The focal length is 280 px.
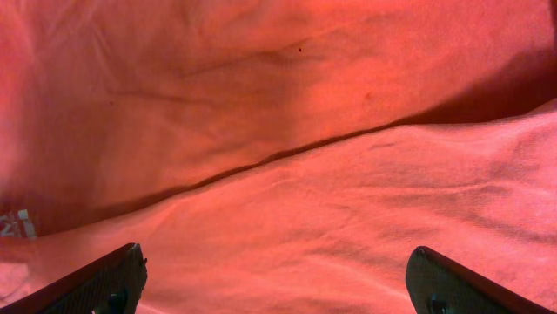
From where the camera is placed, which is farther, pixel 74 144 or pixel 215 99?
pixel 74 144

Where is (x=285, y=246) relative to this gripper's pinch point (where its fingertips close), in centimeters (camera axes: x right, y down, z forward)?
(0.7, 3.3, 11.9)

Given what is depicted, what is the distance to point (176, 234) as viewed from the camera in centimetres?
24.7

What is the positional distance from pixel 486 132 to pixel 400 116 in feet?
0.156

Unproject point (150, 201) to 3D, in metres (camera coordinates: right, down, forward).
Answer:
(-0.112, 0.041, 0.252)

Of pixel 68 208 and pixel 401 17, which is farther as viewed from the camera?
pixel 68 208

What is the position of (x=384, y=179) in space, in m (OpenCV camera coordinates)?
(0.071, 0.015, 0.184)

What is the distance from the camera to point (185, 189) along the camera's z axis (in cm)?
23.8

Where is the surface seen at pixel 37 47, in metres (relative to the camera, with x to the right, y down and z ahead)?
(-0.232, -0.106, 0.273)

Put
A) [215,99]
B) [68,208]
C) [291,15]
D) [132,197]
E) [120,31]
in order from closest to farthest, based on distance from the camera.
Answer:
[291,15] → [215,99] → [120,31] → [132,197] → [68,208]

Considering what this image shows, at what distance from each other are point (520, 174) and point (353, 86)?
0.350 feet

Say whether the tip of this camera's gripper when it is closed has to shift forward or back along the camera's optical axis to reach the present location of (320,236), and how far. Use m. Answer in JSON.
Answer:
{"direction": "forward", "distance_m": 0.108}

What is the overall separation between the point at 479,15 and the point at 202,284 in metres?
0.276

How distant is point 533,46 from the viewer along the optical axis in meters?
0.151

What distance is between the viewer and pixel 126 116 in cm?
24.8

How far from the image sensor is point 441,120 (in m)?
0.169

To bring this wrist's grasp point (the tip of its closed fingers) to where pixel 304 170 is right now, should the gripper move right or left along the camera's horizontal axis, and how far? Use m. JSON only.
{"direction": "right", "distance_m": 0.020}

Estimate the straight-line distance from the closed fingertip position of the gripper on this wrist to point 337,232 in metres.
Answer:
0.114

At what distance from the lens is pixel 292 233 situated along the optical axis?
210mm

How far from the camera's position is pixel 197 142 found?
0.747 ft

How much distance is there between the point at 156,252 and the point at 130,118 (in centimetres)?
12.3

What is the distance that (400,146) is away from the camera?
17.9cm

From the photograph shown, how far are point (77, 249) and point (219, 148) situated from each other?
8.05 inches

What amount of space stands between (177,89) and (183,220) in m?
0.110

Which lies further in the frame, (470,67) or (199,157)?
(199,157)

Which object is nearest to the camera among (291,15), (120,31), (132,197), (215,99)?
(291,15)

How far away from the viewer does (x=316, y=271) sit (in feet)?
0.682
